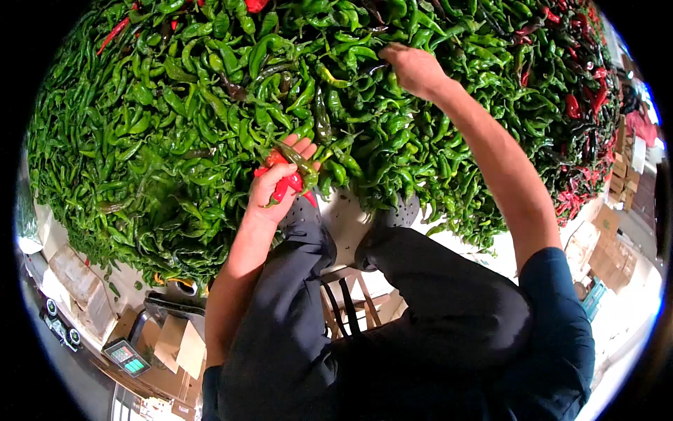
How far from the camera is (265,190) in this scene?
12.68 inches

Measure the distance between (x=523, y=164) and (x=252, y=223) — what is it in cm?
42.0

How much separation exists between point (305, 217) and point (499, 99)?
0.55 metres

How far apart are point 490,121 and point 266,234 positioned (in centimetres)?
39.5

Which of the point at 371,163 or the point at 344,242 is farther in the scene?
the point at 344,242

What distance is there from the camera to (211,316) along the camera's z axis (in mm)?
254

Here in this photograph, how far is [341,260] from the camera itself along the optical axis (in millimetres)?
639

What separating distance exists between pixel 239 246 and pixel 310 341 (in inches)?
7.52

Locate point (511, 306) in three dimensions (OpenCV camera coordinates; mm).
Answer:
(176, 98, 157)

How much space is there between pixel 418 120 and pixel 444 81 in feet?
0.70

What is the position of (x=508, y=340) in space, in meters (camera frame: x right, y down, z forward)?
(0.169, 0.131, 0.140)

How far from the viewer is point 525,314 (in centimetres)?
14.6

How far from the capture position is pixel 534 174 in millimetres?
203

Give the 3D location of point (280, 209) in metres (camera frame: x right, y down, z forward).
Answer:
(-0.108, -0.005, 0.364)

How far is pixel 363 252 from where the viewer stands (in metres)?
0.57

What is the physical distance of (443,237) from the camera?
0.65 m

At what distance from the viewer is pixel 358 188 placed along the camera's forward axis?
1.626 ft

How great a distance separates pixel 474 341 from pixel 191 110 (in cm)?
57.8

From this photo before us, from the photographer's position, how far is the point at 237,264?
1.022ft
